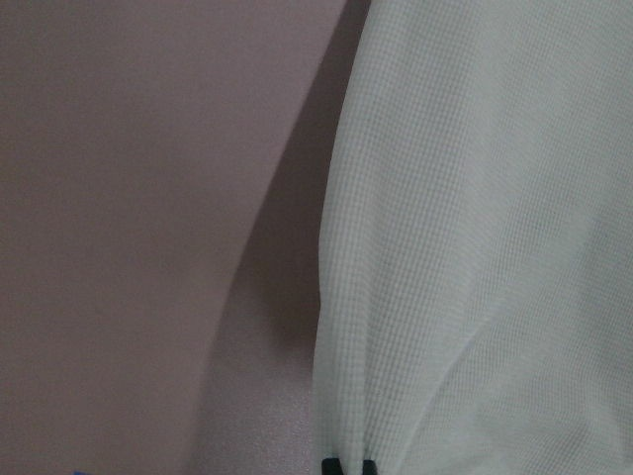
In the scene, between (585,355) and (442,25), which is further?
(585,355)

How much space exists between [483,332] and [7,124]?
0.688 ft

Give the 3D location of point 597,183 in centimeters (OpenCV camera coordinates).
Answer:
(13.8, -2.8, 22.5)

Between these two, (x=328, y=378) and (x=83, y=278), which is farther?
(x=83, y=278)

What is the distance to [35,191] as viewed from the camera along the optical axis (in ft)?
0.574

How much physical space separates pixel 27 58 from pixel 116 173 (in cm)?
5.2

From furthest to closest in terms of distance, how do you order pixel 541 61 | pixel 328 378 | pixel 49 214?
pixel 541 61 → pixel 49 214 → pixel 328 378

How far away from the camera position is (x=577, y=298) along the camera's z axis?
0.741 ft

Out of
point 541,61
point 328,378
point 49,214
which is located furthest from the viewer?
point 541,61

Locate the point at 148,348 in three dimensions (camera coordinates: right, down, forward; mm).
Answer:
(-69, 44, 188)

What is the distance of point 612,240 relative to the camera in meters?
0.229

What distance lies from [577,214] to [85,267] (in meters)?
0.222

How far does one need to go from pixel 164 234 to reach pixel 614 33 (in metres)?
0.228

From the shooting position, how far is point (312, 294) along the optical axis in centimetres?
20.0

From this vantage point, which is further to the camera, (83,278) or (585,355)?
(585,355)

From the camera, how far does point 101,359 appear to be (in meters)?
0.185

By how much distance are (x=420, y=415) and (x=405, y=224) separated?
7.0 centimetres

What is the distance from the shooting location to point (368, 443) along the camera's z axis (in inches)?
5.97

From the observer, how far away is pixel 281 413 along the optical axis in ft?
0.659

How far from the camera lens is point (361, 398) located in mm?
151

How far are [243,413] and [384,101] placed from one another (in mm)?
141

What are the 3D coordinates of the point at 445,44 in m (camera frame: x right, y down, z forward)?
(0.051, -0.078, 0.183)

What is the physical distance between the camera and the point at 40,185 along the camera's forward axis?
17.5 centimetres
